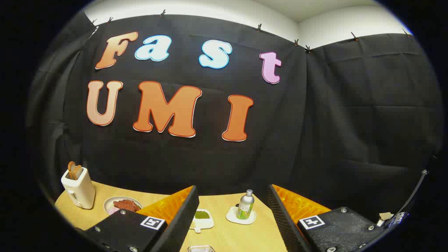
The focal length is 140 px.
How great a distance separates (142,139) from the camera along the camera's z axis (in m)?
0.685

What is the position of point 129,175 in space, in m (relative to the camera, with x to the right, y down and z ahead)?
(-0.571, 0.332, 0.676)

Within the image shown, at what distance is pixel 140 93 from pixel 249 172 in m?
0.830

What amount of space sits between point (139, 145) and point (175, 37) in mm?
729

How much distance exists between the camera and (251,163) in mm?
856

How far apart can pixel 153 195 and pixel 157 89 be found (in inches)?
26.18

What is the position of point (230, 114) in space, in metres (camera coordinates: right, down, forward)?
(0.033, -0.073, 0.794)

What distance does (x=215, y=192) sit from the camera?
0.816 metres

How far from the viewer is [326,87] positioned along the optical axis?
757 millimetres

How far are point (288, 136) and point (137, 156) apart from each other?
37.14 inches

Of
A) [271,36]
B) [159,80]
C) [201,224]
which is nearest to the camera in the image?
[201,224]

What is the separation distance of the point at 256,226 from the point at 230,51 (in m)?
1.044

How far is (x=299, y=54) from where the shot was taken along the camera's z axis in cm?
87.0

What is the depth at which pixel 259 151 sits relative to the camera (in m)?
0.860

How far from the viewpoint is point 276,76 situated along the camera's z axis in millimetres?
840

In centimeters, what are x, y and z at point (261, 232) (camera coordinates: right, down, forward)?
(14.2, 49.5, 41.6)

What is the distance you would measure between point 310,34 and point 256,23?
1.637 feet

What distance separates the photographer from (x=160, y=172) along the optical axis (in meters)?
0.725

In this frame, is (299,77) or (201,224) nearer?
(201,224)

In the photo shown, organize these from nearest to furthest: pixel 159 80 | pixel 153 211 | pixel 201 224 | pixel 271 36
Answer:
pixel 153 211
pixel 201 224
pixel 159 80
pixel 271 36

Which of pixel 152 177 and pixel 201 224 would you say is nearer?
pixel 201 224

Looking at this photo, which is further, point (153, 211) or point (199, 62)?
point (199, 62)

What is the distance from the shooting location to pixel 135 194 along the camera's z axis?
0.615 m
